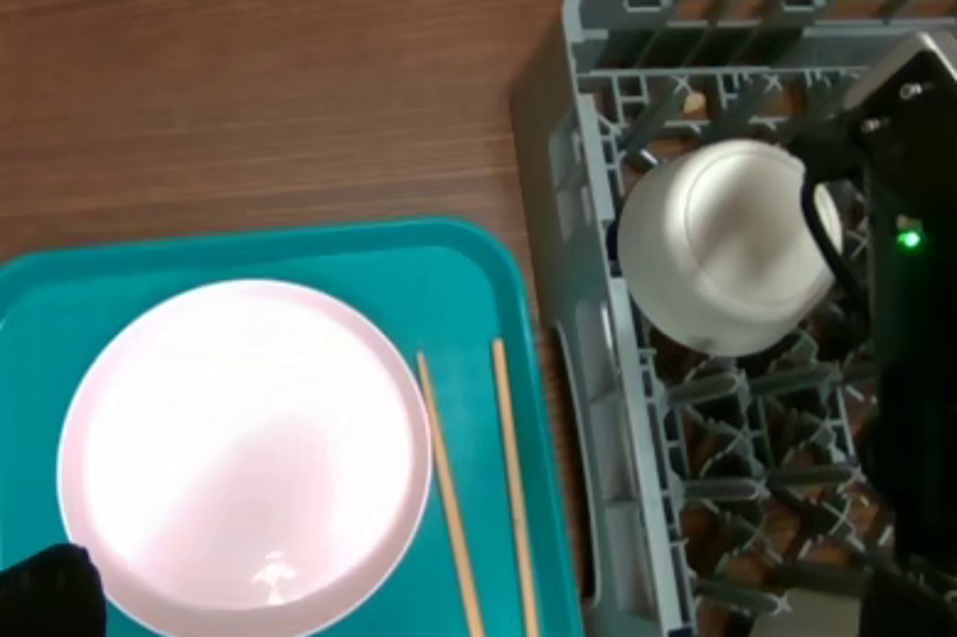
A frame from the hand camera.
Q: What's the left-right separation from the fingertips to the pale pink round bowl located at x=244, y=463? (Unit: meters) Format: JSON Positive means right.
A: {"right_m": -0.129}
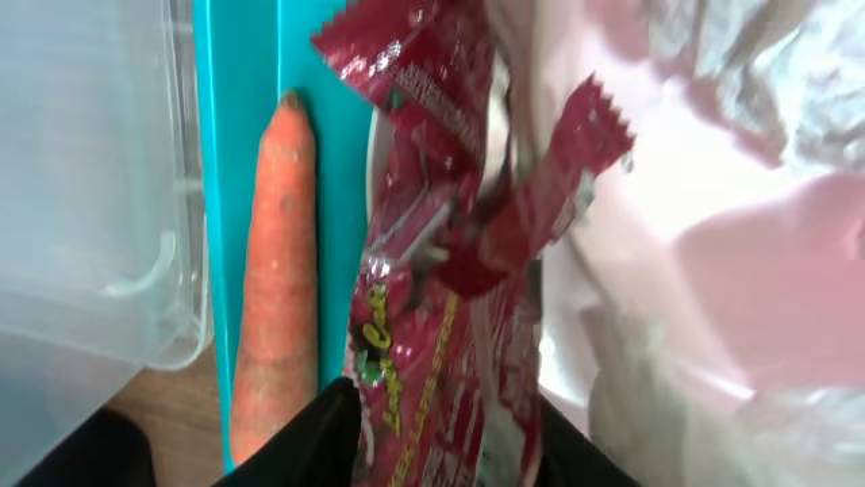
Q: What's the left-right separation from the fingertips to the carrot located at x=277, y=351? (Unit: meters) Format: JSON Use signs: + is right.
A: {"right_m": -0.047}
